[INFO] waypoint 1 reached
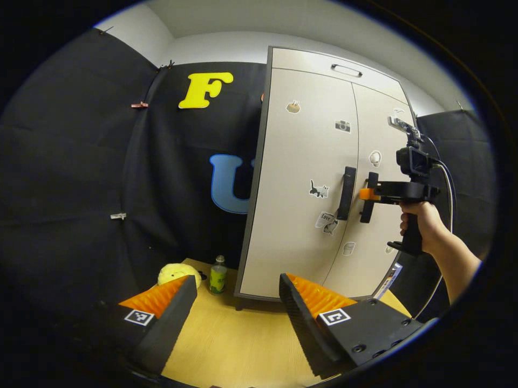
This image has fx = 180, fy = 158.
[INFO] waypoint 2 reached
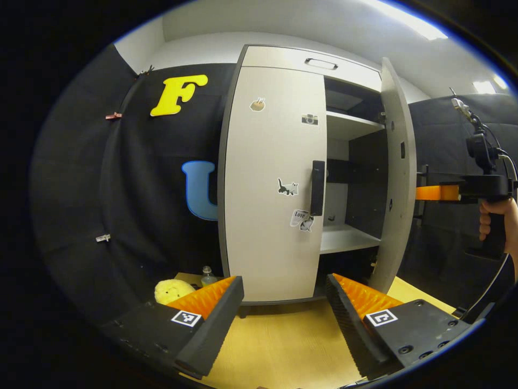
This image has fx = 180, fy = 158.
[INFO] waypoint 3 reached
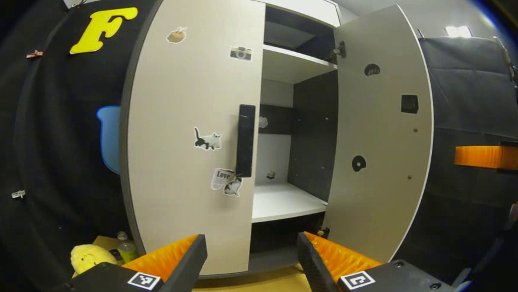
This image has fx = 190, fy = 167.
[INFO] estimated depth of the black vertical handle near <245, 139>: 335 millimetres
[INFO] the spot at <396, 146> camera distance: 333 millimetres
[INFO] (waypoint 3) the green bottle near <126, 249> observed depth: 391 millimetres
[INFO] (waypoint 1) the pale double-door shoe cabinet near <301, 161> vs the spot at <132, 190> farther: The spot at <132, 190>
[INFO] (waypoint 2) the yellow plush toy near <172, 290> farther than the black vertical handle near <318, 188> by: 125 millimetres
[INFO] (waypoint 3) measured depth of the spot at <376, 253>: 334 millimetres
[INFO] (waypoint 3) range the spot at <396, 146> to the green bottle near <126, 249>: 790 millimetres
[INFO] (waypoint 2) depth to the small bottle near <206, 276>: 561 millimetres
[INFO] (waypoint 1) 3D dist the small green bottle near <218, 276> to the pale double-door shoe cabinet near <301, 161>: 554 millimetres
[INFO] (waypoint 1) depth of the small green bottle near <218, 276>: 590 millimetres
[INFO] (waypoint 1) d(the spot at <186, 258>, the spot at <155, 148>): 752 millimetres
